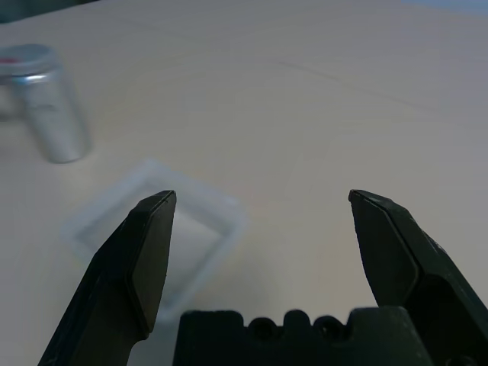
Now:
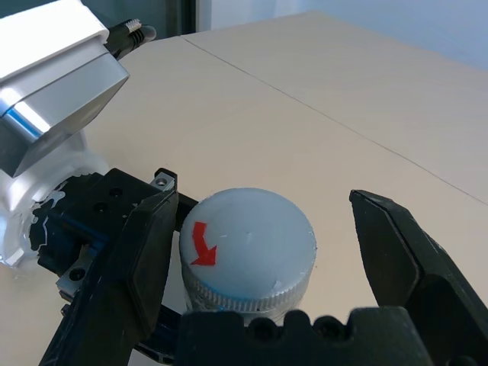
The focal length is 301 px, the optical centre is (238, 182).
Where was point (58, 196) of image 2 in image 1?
out of view
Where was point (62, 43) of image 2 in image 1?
out of view
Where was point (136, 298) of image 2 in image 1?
on the gripper
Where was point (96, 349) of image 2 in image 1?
on the gripper
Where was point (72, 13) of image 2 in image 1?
out of view
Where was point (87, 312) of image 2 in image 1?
on the gripper
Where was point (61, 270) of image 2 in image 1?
out of view
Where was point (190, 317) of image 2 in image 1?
on the gripper
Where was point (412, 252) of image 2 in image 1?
on the gripper
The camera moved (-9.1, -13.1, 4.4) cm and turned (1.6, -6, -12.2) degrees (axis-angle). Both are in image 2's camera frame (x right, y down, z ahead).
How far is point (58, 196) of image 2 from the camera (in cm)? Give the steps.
In image 1: out of view, so can't triangulate
Estimated depth ≈ 15.2 cm
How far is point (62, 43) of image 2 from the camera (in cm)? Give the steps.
In image 1: out of view, so can't triangulate
Estimated depth ≈ 10.6 cm
